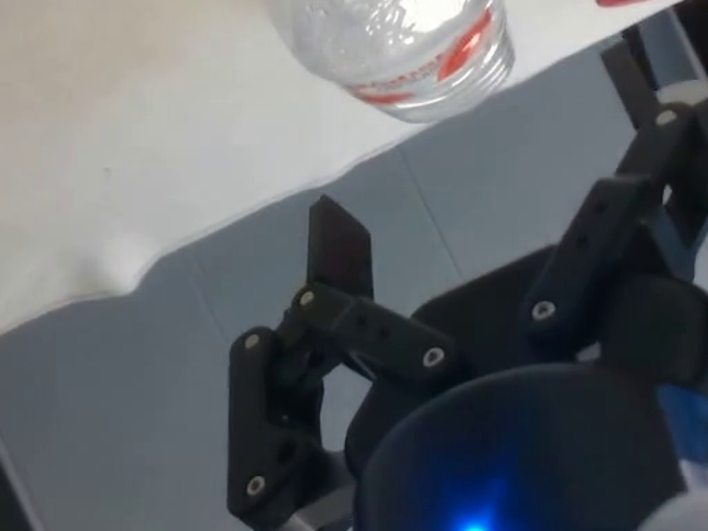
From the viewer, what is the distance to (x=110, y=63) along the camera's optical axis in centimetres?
30.8

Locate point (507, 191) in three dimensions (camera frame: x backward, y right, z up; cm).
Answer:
(-127.3, 23.5, 11.2)

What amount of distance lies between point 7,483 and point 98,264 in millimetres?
724

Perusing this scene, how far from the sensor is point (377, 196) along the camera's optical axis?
127.7cm

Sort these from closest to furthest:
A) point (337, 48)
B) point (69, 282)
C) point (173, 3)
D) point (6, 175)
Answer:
1. point (337, 48)
2. point (173, 3)
3. point (6, 175)
4. point (69, 282)

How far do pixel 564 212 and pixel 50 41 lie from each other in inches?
42.59

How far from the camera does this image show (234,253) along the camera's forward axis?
1264 mm

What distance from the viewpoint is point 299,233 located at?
4.147 ft

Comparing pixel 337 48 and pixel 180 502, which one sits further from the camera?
pixel 180 502

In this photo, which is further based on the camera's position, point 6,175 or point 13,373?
point 13,373

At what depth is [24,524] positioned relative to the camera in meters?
1.225

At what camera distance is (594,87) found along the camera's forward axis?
4.182 ft

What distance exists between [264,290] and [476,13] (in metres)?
1.041

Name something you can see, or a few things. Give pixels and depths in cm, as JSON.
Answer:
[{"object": "bottle", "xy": [385, 11], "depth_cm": 21.5}]

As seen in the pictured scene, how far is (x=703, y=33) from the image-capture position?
2.026 meters

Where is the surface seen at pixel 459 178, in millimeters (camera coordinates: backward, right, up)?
(-1275, 162, 134)

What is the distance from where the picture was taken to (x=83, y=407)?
125.1 cm

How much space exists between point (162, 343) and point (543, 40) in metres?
0.810
